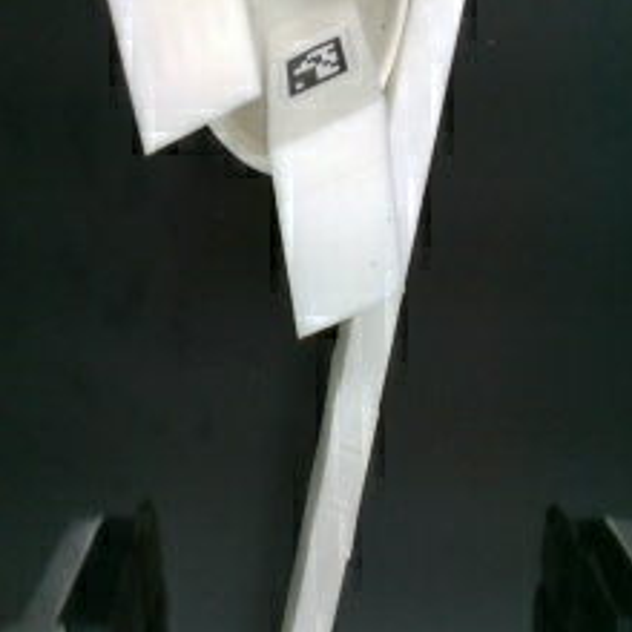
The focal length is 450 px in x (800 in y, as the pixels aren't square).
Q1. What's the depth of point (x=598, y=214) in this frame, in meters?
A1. approx. 0.234 meters

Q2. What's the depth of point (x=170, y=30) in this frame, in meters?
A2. approx. 0.117 meters

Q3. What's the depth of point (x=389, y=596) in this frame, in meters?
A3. approx. 0.281 meters

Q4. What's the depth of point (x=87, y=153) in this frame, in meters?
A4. approx. 0.222 meters

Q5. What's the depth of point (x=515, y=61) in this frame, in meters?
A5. approx. 0.217 meters

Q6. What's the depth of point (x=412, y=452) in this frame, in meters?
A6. approx. 0.260 meters

